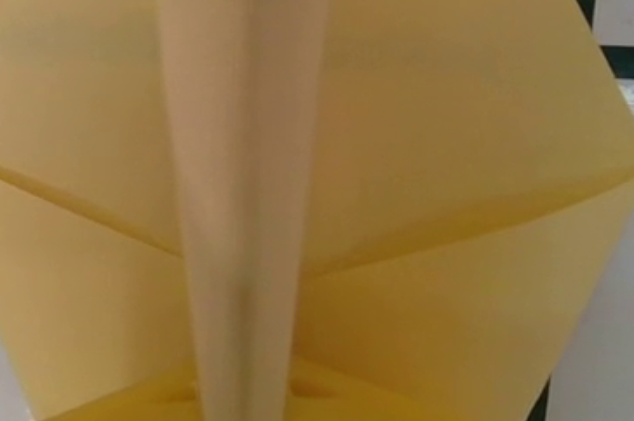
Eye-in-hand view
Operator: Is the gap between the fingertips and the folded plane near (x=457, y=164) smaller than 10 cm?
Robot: Yes.
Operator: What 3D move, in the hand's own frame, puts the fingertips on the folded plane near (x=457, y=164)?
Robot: Right 2.6 cm, up 3.1 cm and forward 0.7 cm.
